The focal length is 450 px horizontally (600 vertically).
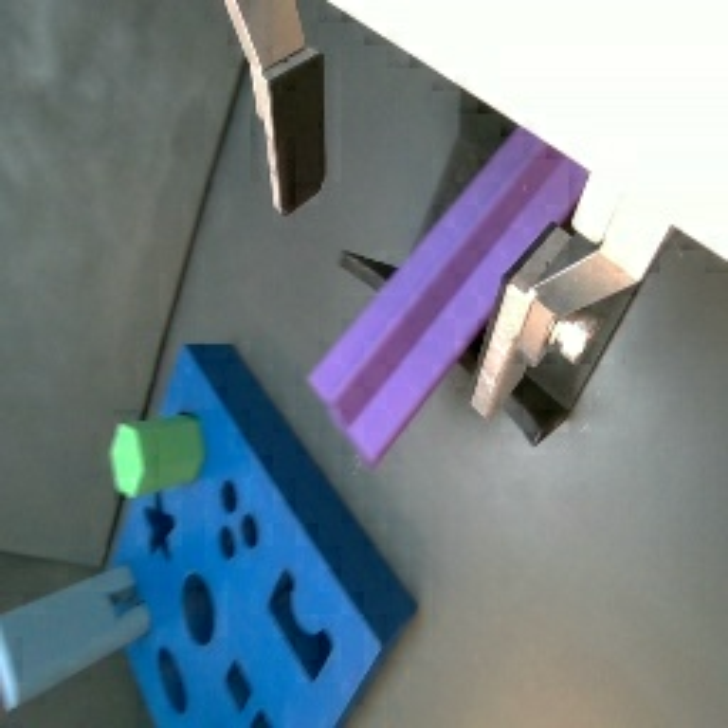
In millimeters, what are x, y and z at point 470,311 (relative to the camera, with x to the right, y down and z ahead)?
(50, -18, 194)

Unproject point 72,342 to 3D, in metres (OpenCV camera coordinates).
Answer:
(-0.276, -0.018, 0.430)

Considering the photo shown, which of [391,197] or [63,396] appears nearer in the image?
[391,197]

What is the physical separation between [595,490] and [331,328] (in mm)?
190

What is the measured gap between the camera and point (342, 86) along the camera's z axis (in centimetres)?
32.6

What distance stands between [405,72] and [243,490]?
24.4 cm

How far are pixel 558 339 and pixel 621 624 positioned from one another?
0.386ft

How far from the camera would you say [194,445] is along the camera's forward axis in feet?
1.112

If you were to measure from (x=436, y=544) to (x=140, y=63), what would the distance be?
36.3cm

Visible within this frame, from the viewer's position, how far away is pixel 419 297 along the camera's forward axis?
201 mm

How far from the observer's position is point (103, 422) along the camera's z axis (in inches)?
18.30

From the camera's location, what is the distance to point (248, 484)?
316 millimetres

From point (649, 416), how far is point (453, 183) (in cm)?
14.5

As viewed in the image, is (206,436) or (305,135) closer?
(305,135)

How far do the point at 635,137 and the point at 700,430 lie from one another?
0.203 meters

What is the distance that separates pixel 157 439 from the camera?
1.038 feet

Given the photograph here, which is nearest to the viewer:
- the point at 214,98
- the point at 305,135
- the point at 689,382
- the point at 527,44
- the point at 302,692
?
the point at 527,44

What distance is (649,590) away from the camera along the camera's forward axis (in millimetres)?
225

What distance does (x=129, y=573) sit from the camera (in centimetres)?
40.5

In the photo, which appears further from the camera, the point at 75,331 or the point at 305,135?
the point at 75,331

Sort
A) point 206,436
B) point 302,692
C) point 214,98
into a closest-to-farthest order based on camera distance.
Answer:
point 302,692, point 206,436, point 214,98

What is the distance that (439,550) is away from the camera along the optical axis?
290 mm

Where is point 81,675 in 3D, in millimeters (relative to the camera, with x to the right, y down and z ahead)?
(-282, 238, 453)
